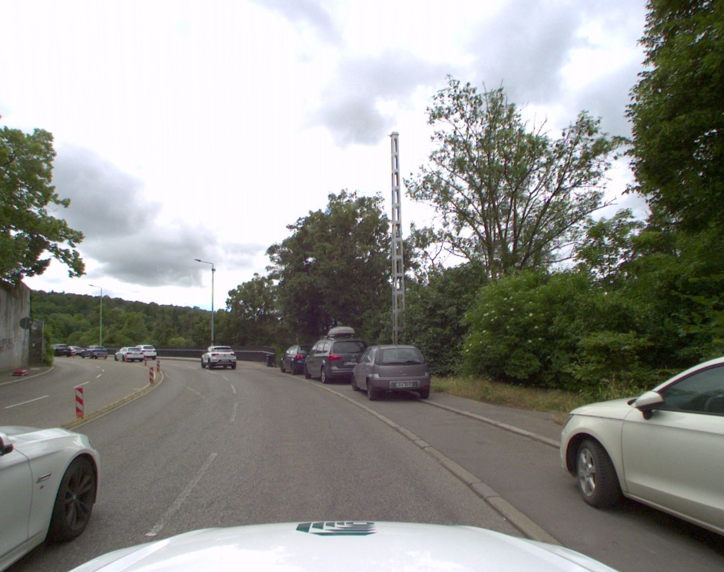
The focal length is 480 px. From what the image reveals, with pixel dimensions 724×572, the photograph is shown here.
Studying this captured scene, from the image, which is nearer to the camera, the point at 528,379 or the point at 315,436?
the point at 315,436

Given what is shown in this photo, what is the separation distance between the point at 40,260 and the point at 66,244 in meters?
2.92

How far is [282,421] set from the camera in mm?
9241

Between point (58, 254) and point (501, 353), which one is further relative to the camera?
point (58, 254)

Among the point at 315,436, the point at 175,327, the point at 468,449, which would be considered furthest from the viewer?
the point at 175,327

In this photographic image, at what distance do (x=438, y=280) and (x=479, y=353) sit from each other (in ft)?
14.3

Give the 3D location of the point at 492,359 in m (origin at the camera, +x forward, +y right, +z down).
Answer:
(12.44, 3.33, 1.89)

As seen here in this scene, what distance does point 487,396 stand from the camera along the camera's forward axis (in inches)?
461

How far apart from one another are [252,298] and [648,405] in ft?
168

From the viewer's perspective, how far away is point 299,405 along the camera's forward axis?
1160cm

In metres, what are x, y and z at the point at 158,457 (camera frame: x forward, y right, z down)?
(6.33, -2.88, 2.38)

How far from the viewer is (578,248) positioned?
16972 mm

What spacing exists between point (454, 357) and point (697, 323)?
7795 millimetres

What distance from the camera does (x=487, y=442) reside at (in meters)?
6.79

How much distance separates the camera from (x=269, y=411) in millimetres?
10675

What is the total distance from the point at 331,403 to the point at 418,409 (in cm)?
257

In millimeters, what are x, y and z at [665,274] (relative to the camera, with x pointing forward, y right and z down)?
(11598, 6928, -213)

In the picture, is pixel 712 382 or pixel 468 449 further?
pixel 468 449

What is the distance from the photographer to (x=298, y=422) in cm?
906

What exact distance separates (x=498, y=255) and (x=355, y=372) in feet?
34.0

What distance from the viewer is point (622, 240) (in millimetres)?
16902

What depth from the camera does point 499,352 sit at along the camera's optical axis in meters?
12.5

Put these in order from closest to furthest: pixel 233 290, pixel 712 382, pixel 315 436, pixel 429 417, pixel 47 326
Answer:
pixel 712 382 → pixel 315 436 → pixel 429 417 → pixel 47 326 → pixel 233 290
